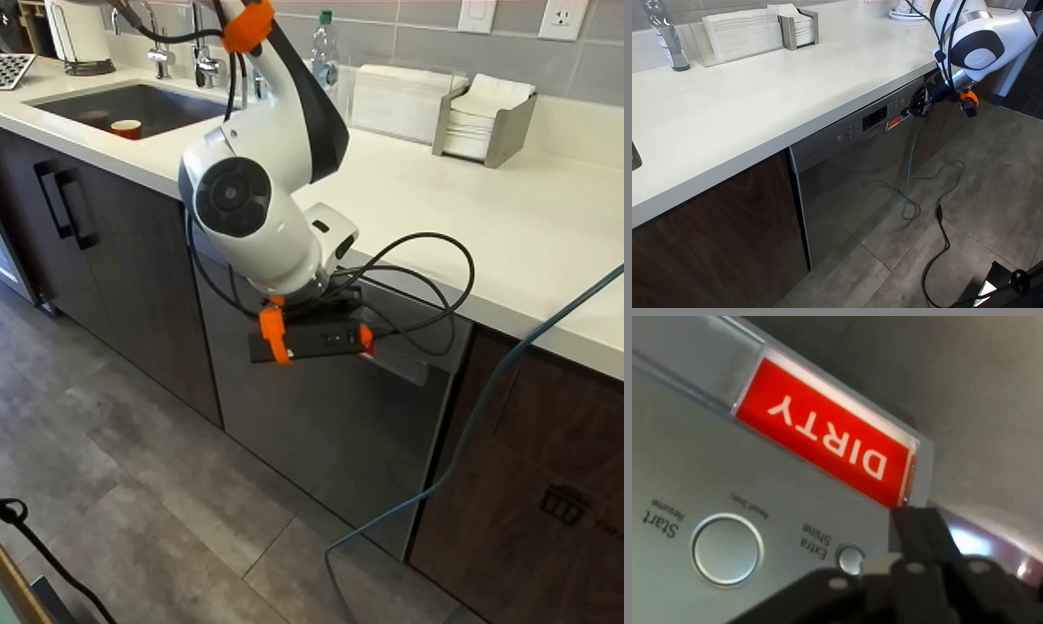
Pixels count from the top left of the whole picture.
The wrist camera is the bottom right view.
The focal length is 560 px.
Operator: Measure the straight-line distance from the red DIRTY label located at (826, 431) to the large round Start button located at (726, 550).
Robot: It comes to 2.8 inches.
Operator: I want to know how far the red DIRTY label located at (826, 431) is from the camera.
Robot: Somewhere near 8.8 inches.
Operator: distance from camera to the smaller Extra Shine button located at (850, 559)?
Robot: Approximately 7.6 inches.
Operator: what depth is the spot at pixel (690, 483) at
Robot: Approximately 6.9 inches.
